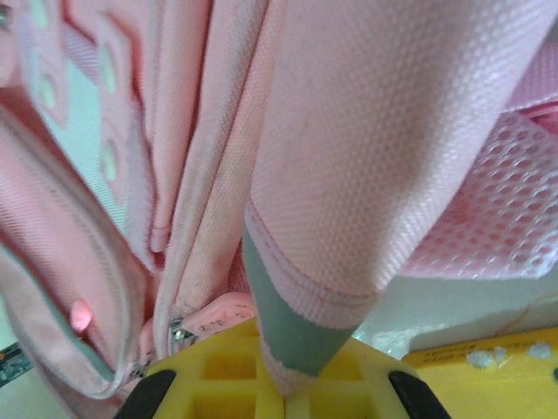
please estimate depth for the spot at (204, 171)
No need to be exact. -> 0.09 meters
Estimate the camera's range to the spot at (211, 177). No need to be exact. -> 0.09 meters
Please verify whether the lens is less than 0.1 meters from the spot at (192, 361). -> Yes
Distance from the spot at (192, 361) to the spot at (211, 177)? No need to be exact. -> 0.05 meters
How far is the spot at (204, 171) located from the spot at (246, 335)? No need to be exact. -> 0.04 meters
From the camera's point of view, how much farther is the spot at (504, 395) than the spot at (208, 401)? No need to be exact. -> 0.05 meters
